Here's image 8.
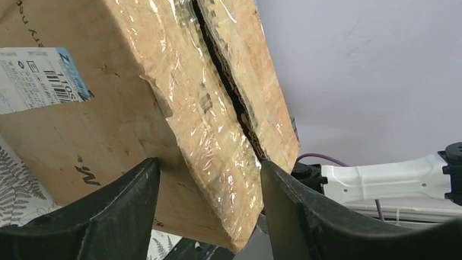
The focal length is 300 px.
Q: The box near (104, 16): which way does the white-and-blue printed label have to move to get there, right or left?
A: right
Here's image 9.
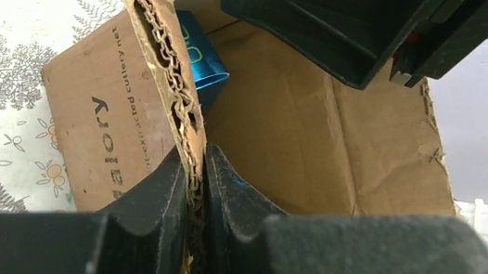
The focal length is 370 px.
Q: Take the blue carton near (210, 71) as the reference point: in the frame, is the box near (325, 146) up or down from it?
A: down
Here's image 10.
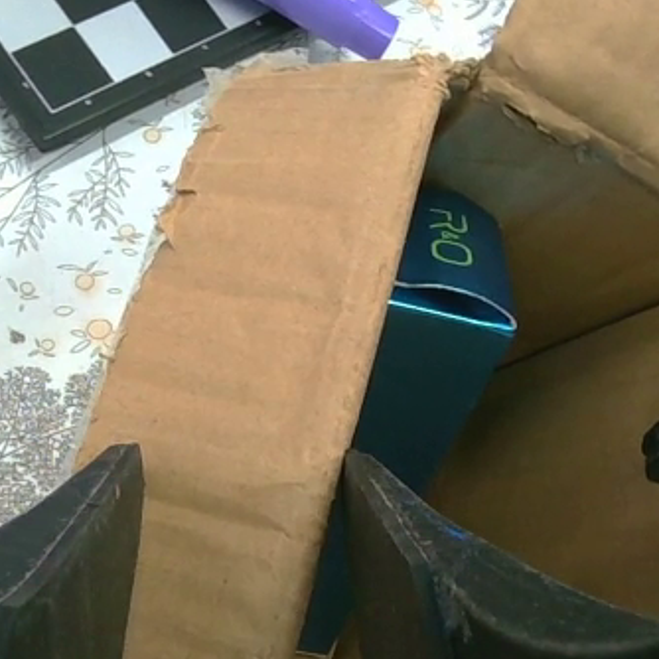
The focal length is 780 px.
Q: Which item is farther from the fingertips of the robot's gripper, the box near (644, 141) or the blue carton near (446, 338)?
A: box
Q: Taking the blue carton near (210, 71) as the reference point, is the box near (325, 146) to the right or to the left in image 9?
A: right
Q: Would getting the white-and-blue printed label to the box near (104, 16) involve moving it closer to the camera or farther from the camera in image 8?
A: closer
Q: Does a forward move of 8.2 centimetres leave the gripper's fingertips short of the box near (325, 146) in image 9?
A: no
